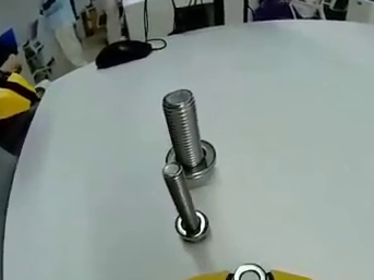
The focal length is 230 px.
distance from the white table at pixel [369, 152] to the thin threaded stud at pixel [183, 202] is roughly 167 millimetres
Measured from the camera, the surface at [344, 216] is 119 millimetres away.
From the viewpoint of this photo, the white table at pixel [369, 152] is 154 millimetres away.
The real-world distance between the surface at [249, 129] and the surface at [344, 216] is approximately 112 millimetres.
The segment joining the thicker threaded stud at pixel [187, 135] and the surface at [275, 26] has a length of 480 millimetres.
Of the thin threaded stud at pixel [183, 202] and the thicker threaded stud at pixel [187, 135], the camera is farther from the thicker threaded stud.
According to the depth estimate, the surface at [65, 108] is 316 millimetres from the camera.
